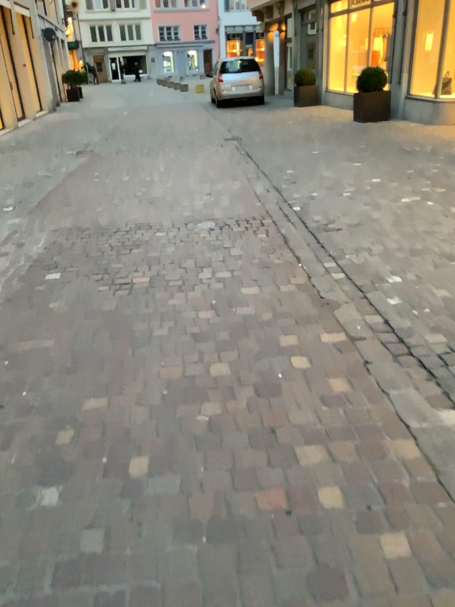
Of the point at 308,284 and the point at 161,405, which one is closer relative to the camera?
the point at 161,405

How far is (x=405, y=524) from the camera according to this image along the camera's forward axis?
1.54 meters

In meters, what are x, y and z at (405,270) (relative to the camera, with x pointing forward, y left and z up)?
(3.38, -1.21, 0.18)

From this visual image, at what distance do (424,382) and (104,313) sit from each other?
5.92ft

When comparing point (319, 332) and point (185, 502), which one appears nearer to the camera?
point (185, 502)

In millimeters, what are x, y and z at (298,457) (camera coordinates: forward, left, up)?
(1815, -261, -581)

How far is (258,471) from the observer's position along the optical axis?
5.77 ft

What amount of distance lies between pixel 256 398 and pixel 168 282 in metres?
1.44

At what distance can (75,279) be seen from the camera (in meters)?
3.53

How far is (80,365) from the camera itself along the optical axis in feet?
8.10

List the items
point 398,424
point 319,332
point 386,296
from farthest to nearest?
point 386,296
point 319,332
point 398,424

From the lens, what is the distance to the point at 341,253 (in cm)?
376

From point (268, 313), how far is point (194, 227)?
185 cm

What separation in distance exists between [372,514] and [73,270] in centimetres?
280

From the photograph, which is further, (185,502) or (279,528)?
(185,502)

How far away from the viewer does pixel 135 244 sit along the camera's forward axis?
4.18m

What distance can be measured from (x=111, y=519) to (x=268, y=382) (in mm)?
926

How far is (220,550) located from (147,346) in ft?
4.24

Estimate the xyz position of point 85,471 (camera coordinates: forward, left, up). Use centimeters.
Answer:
(180, 51, -63)

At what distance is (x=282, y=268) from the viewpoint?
3.56 meters

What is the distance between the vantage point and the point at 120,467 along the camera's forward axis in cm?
181

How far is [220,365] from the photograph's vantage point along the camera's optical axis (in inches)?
94.9

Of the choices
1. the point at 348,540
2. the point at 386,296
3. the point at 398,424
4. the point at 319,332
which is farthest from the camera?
the point at 386,296
